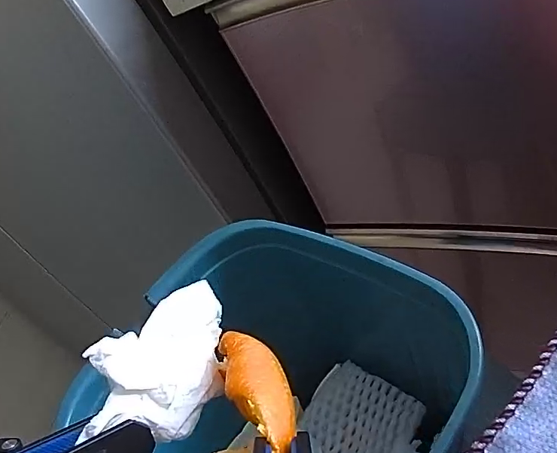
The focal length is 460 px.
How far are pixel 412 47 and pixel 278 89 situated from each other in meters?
0.15

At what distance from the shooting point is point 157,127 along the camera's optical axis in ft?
1.50

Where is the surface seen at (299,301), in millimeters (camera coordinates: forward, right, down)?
(300, 14, 49)

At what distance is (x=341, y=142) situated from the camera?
50.8 cm

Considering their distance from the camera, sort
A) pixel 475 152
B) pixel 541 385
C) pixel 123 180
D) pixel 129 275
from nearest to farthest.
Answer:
1. pixel 541 385
2. pixel 475 152
3. pixel 123 180
4. pixel 129 275

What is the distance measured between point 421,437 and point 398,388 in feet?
0.12

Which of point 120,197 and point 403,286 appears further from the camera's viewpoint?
point 120,197

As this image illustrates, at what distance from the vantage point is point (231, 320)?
1.014 feet

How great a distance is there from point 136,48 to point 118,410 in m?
0.38

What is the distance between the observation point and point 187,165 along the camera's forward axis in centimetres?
49.2

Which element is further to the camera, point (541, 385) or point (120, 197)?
point (120, 197)

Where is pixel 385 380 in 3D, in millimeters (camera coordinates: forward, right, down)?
(287, 72, 99)

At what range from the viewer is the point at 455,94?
1.319 ft

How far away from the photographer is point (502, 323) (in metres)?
0.60

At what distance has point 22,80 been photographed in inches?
17.77

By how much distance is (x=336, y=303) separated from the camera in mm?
279

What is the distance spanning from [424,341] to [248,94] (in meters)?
0.40

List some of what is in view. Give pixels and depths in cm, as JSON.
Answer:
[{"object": "teal bin", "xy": [371, 297], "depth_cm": 24.6}, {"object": "crumpled white tissue", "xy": [167, 371], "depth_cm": 15.6}]
